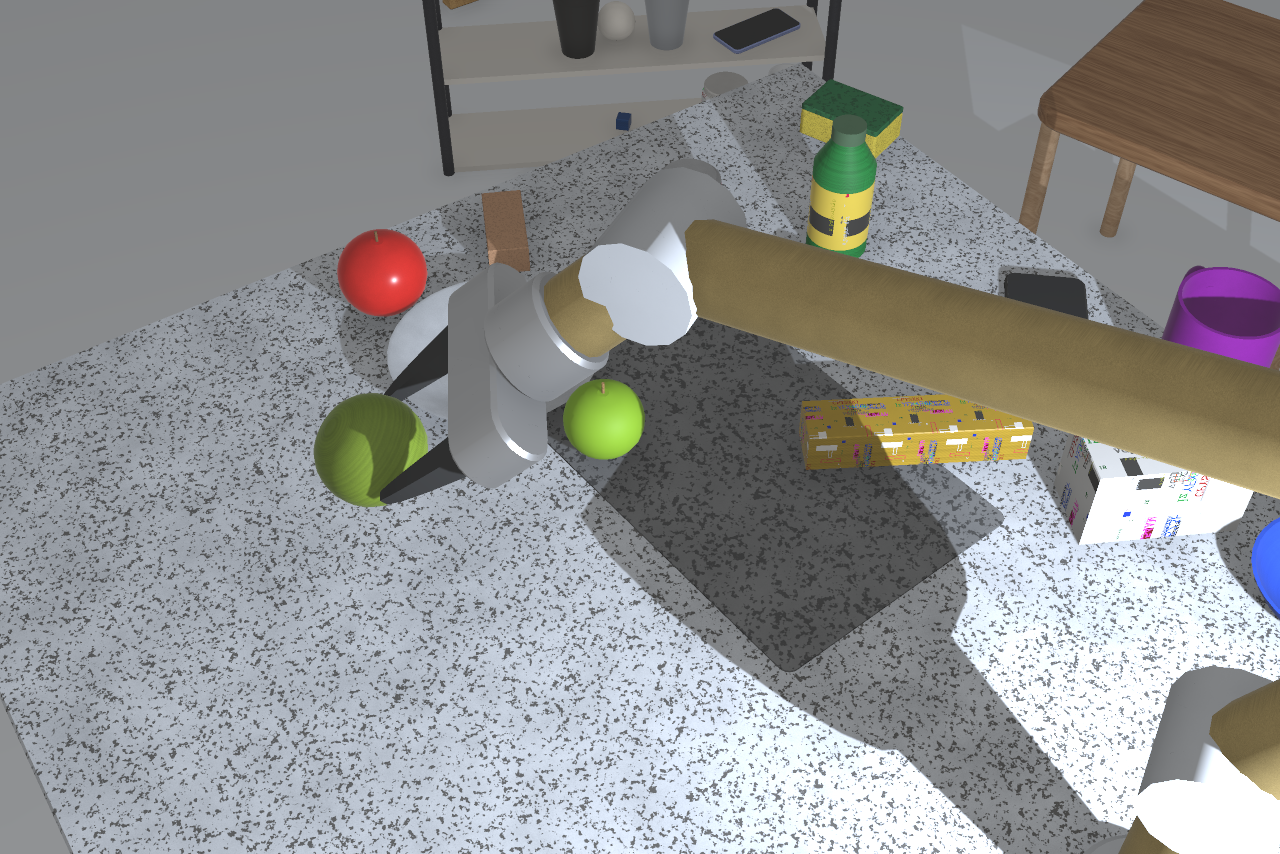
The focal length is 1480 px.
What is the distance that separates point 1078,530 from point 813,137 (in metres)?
0.54

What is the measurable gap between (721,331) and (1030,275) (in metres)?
0.29

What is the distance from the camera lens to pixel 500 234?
1.34 meters

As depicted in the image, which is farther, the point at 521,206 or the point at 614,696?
the point at 521,206

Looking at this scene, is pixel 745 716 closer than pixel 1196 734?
No

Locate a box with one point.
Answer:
[908, 432]

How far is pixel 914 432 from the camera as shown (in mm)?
1156

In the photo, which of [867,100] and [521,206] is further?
[867,100]

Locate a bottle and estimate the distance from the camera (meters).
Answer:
[842,189], 1.297 meters

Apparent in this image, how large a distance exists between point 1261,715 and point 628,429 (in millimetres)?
548

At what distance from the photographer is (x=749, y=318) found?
0.79 m

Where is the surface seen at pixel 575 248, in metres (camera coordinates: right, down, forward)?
(-0.060, -0.166, 1.373)

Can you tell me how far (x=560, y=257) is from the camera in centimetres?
136.4

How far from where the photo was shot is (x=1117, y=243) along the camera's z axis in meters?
2.51

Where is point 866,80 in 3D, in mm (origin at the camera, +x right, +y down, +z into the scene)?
(437, -669, 2855)

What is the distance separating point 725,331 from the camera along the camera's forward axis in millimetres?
1291

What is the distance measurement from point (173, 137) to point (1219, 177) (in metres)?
1.83

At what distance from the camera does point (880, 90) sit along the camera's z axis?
9.291 feet

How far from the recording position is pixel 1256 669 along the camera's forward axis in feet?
3.44
